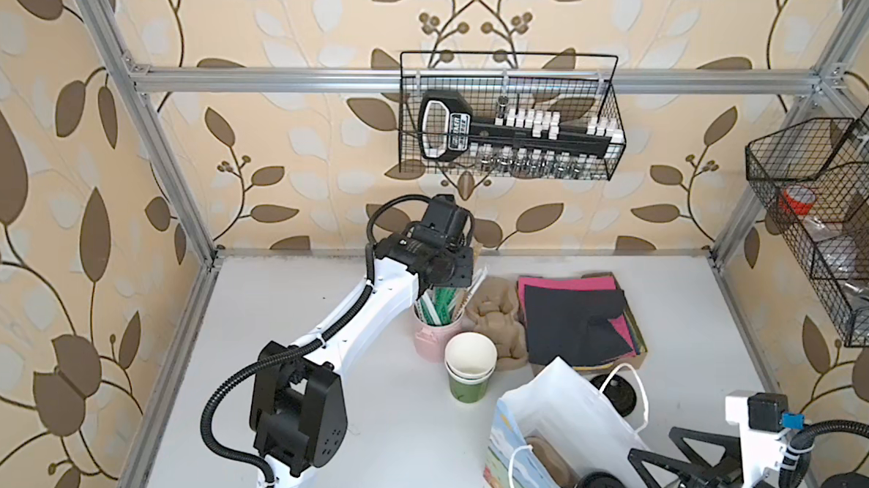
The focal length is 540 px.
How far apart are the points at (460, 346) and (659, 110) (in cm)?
56.6
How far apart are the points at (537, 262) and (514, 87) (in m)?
0.412
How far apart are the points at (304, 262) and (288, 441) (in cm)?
69.1
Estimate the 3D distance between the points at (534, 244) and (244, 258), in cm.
66.5
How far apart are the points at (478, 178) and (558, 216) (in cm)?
20.4
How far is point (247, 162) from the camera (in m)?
1.086
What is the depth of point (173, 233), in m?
1.145
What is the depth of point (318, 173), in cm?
109.9
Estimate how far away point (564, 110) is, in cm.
96.3
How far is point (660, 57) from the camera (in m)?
0.914
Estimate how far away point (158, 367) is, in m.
1.091
